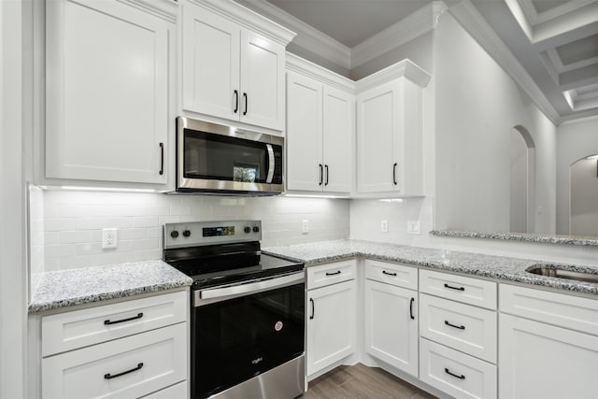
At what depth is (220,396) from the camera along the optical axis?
153 centimetres

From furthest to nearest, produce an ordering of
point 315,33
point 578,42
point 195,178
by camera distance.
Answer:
1. point 578,42
2. point 315,33
3. point 195,178

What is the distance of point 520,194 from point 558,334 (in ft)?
13.7

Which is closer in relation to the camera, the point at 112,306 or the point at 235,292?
the point at 112,306

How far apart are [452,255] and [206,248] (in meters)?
1.81

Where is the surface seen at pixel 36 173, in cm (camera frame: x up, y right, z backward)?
(12, -118, -131)

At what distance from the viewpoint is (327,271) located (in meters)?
2.12

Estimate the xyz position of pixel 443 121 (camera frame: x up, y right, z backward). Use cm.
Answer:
(70, 128, -258)

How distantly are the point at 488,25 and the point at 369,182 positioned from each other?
2116mm

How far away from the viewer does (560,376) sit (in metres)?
1.44

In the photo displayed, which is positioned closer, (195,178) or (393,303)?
(195,178)

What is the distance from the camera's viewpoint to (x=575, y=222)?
5785mm

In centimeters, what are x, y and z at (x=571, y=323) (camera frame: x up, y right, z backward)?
(-60, 132, -141)

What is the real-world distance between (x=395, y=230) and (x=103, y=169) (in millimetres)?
2307

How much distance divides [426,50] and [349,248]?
6.08 ft

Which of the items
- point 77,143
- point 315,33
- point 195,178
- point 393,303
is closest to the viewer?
point 77,143

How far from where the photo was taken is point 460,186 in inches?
109

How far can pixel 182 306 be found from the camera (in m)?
1.44

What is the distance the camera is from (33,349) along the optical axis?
3.66 feet

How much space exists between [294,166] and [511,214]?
4.41m

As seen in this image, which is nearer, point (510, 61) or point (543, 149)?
point (510, 61)

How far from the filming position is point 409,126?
241 cm

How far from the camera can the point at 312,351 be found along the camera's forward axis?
6.65 ft
